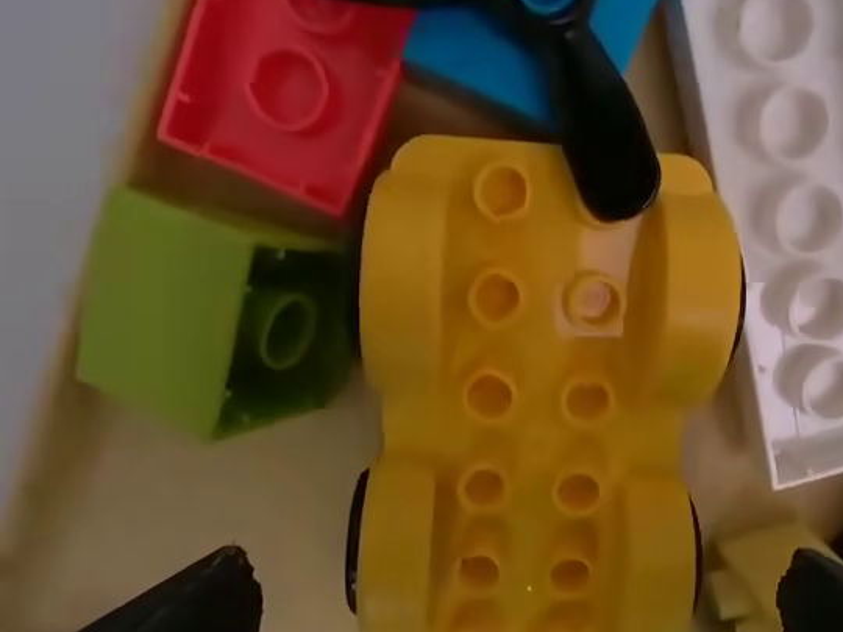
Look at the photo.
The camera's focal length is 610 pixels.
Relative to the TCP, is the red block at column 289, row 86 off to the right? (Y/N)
N
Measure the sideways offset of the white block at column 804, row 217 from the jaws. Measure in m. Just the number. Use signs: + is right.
0.052
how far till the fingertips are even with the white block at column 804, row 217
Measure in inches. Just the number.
1.6
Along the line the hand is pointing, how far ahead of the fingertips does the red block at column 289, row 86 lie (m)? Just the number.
0.041
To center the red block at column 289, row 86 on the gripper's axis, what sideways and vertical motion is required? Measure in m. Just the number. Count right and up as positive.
[-0.038, 0.070]
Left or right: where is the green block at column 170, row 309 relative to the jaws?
left
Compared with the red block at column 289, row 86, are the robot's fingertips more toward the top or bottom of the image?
bottom
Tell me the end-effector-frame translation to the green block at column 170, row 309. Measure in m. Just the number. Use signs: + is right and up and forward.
[-0.053, 0.039, 0.016]
